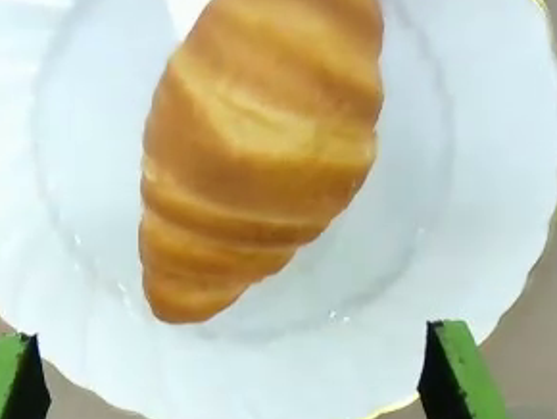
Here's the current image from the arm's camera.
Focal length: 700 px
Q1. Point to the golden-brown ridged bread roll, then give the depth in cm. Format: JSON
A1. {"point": [260, 112], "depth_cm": 19}

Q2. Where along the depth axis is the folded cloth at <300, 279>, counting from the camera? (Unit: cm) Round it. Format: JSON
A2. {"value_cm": null}

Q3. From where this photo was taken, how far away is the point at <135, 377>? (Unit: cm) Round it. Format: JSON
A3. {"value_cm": 26}

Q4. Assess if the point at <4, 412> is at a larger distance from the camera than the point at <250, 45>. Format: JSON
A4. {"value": false}

